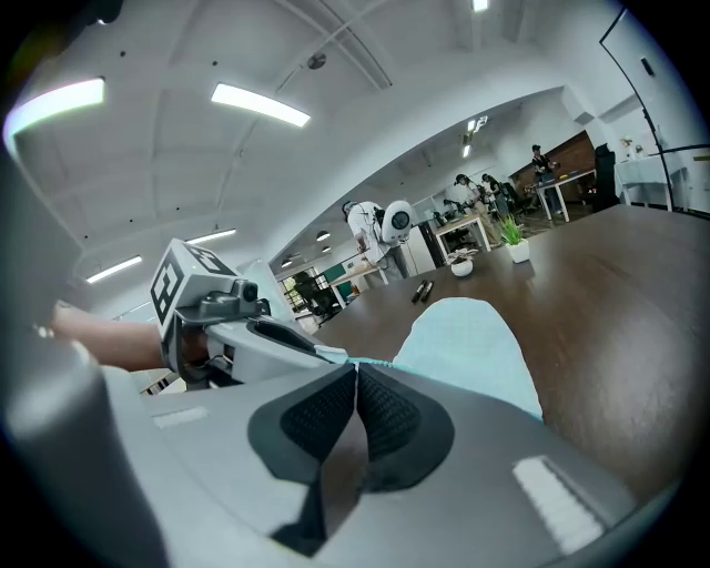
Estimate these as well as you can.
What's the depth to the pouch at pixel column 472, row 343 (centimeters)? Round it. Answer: 18cm
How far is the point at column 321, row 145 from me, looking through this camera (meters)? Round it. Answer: 2.74m
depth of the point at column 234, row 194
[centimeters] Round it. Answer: 308cm
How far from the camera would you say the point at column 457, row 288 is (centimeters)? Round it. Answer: 40cm
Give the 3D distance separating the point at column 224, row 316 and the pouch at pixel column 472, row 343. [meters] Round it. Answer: 0.27m
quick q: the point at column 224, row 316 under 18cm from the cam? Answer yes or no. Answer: yes
